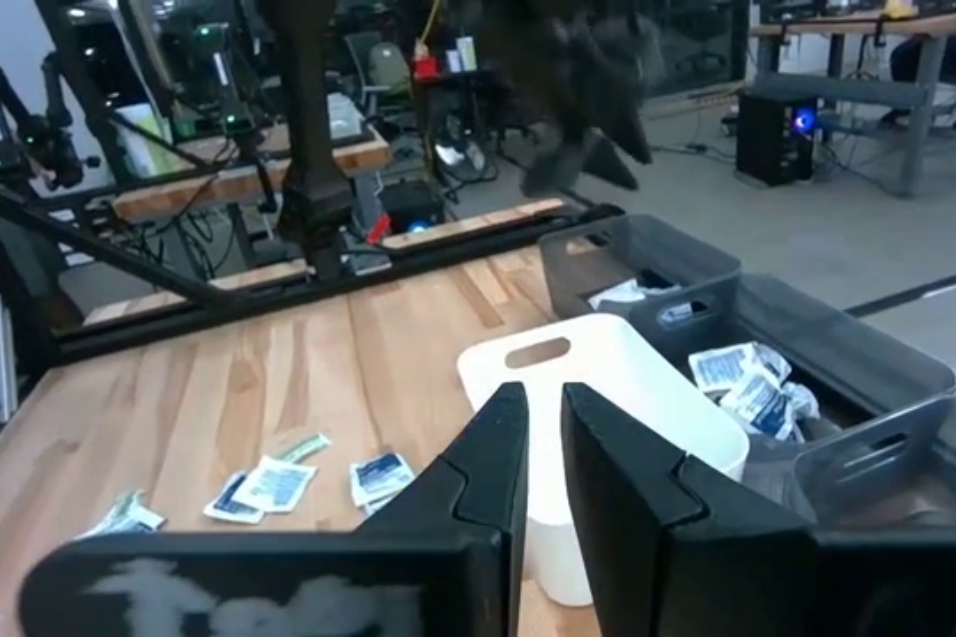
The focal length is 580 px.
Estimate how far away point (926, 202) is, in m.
2.71
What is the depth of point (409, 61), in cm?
395.1
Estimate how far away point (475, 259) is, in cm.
82.2
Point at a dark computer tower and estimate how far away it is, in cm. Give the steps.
Position in the image: (778, 115)
Edge pixels: (772, 185), (778, 95)
Size in pixels = √((778 - 772)² + (185 - 95)²) = 90 px
Actual size ≈ 47.0 cm
Distance from the camera = focal length · actual size / size in pixels = 580 · 47.0 / 90 = 302.9 cm
